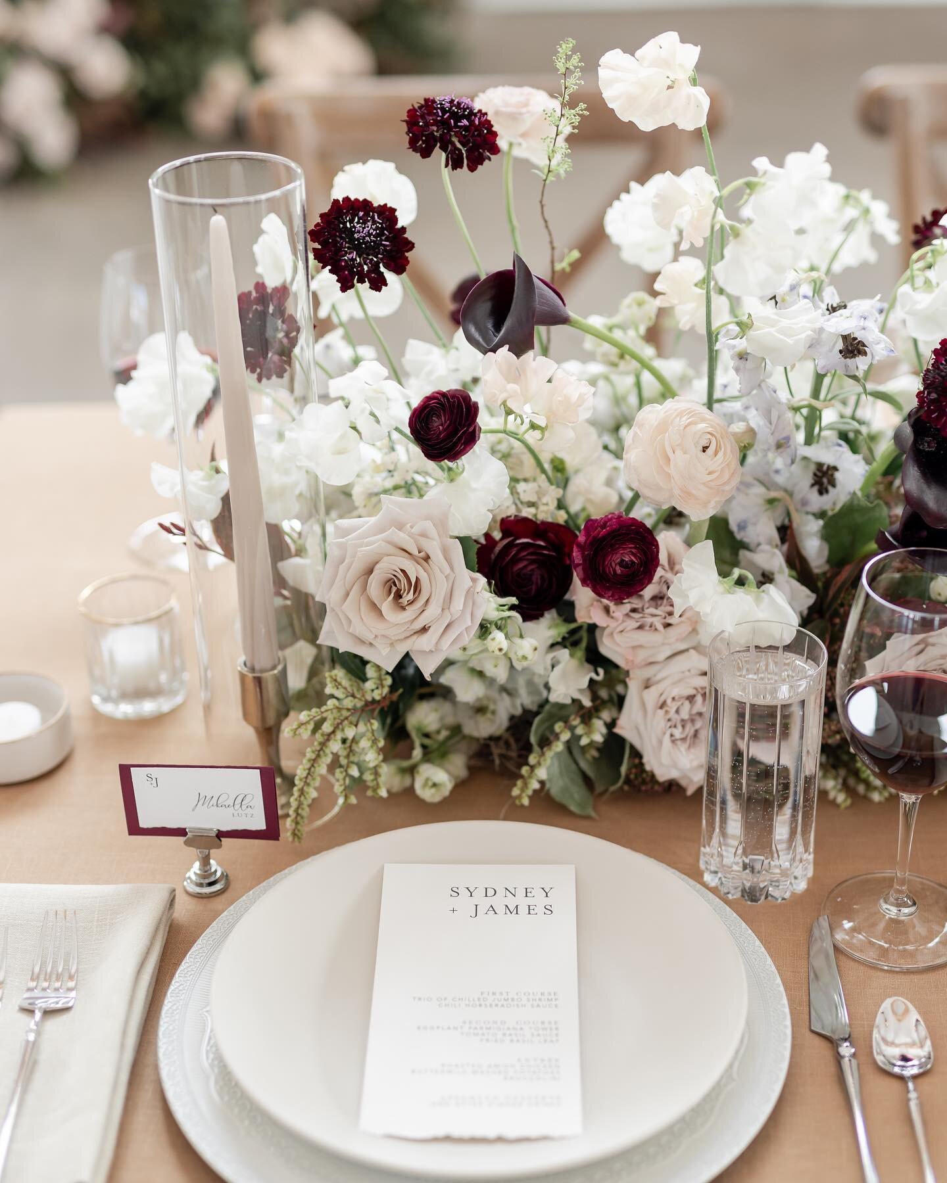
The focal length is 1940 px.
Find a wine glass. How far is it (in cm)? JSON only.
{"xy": [120, 362], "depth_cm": 152.1}
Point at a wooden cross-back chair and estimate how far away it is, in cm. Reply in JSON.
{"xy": [380, 135], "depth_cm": 184.6}
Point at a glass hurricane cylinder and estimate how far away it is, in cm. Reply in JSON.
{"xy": [272, 403], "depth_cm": 111.7}
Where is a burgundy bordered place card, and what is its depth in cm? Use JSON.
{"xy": [199, 800], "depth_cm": 110.5}
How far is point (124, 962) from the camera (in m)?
1.04
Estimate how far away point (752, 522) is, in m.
1.16
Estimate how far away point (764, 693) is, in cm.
105.7
